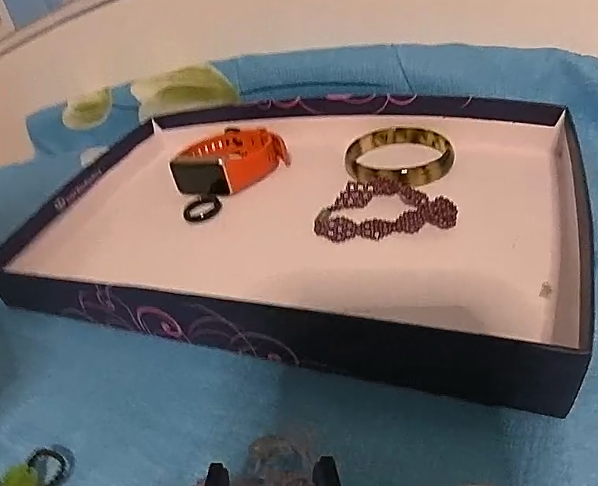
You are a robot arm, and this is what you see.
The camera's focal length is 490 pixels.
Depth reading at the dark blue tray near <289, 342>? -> about 16.0 cm
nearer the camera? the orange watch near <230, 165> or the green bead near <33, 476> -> the green bead
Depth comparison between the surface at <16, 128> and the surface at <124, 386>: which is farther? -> the surface at <16, 128>
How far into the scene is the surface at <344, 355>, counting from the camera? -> about 15.2 cm
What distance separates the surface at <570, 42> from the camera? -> about 28.4 cm
